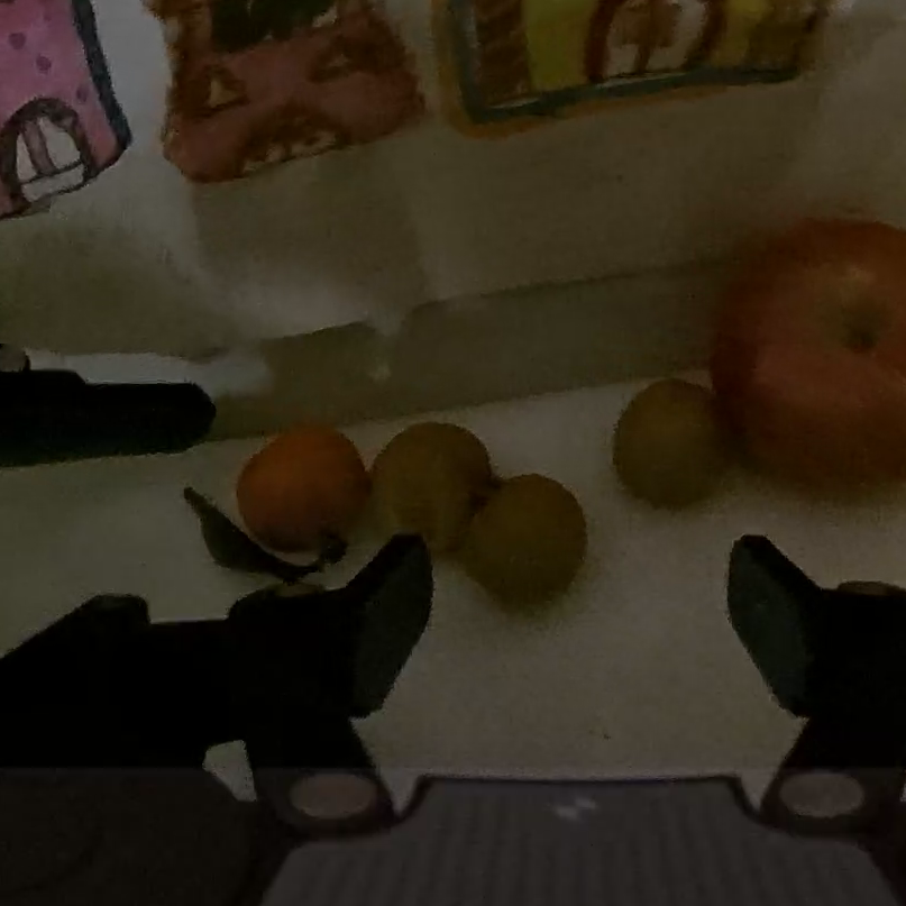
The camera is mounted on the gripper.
If I exchange the positions of the apple at <853, 340> and the yellow-green fruit at <667, 437>, which way does the apple at <853, 340> travel in this photo, left or right?
left

In image pixels, stepping by dx = x of the apple at <853, 340> minus x of the yellow-green fruit at <667, 437> moves you which way, left or right?
right

